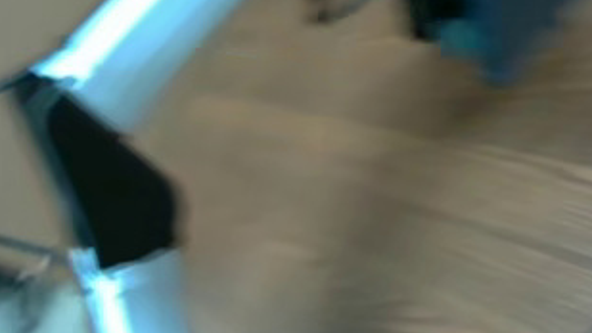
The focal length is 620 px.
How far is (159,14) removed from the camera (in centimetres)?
38.1

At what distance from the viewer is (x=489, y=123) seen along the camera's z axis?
60.6cm

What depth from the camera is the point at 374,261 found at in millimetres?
639

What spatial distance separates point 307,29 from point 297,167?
227 mm

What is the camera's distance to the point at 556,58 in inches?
22.80

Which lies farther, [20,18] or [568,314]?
[20,18]

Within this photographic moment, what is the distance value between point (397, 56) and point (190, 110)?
43.0 centimetres

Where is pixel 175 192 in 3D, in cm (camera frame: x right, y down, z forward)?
(-7.9, 1.7, 41.3)

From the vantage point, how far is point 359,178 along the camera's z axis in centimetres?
70.1

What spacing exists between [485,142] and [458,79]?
92 mm

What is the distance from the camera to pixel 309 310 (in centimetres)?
67.8

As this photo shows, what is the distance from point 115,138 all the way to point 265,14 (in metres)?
0.67

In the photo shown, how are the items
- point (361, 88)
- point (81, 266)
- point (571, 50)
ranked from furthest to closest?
point (361, 88)
point (571, 50)
point (81, 266)

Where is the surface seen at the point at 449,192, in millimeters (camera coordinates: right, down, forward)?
(151, 25, 608)

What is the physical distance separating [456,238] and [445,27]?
24.5 centimetres

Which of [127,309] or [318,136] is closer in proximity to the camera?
[127,309]

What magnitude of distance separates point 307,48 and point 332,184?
240mm

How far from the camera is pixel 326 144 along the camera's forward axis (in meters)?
0.77

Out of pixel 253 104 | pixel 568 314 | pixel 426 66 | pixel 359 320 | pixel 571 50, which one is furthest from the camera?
pixel 253 104

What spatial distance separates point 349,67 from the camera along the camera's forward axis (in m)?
0.80

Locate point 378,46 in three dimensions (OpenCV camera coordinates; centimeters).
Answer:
(10.4, -15.0, 77.1)

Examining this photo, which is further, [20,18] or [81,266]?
[20,18]

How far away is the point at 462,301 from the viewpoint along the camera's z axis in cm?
55.2
